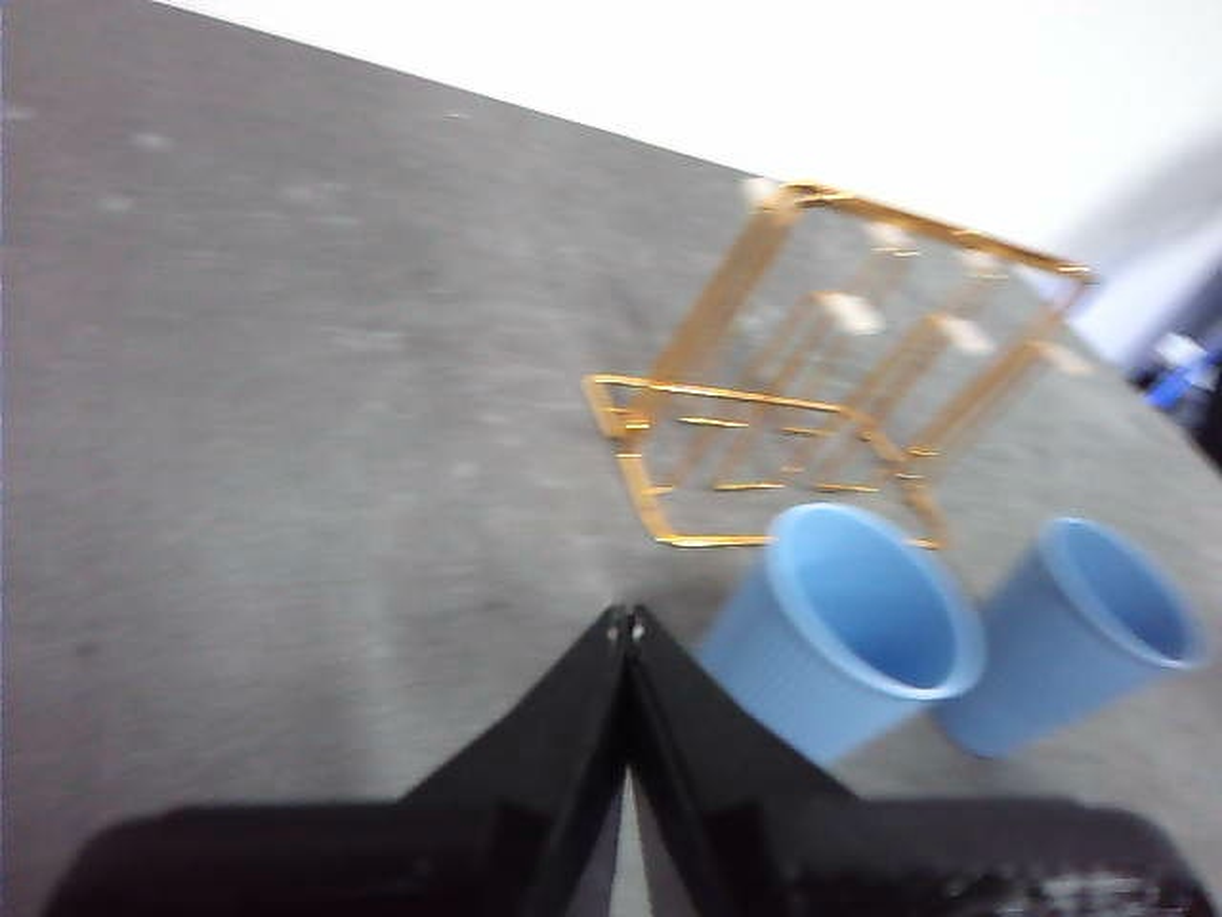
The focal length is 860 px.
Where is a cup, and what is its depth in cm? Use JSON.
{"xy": [875, 631], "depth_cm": 34.6}
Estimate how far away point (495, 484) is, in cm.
41.3
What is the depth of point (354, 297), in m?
0.466
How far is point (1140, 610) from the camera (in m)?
0.412
